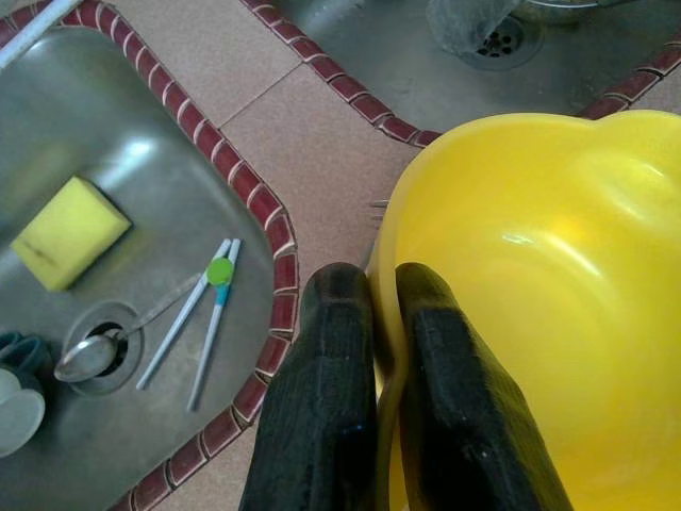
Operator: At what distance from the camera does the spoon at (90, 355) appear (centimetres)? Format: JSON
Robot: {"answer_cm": 39.0}
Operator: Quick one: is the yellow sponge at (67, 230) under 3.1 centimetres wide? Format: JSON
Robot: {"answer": false}
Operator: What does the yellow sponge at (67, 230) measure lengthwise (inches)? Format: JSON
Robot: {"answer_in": 3.8}
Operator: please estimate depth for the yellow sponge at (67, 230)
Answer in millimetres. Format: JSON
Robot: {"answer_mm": 402}
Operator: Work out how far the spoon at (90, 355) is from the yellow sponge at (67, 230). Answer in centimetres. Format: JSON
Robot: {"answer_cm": 11.9}
